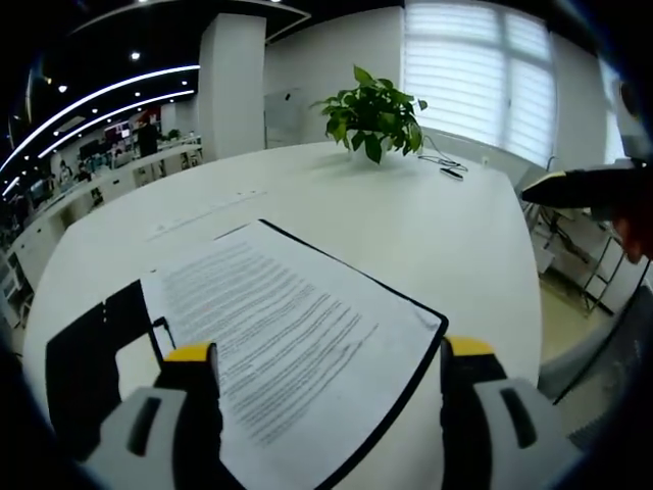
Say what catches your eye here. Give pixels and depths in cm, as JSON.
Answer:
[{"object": "page", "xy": [277, 327], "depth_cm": 17.0}]

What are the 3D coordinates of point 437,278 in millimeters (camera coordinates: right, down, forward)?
(135, 42, 241)

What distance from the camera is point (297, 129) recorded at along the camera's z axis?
291.0 cm

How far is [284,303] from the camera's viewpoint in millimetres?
193

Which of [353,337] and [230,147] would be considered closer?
[353,337]

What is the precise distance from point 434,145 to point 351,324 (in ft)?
7.415

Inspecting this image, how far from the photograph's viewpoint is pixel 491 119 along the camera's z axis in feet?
4.440

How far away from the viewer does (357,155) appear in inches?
27.40

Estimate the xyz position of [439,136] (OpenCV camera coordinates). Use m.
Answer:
(1.135, -1.110, 1.794)

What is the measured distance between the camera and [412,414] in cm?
11.3

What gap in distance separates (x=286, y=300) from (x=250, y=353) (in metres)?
0.064

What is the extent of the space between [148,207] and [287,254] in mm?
486

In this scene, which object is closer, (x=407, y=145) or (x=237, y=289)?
(x=237, y=289)

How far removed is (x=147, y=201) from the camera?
46.3cm

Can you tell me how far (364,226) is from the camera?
346 mm

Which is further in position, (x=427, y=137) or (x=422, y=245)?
(x=427, y=137)

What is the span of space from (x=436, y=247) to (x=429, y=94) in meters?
2.248

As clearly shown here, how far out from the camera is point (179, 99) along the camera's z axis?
3995mm
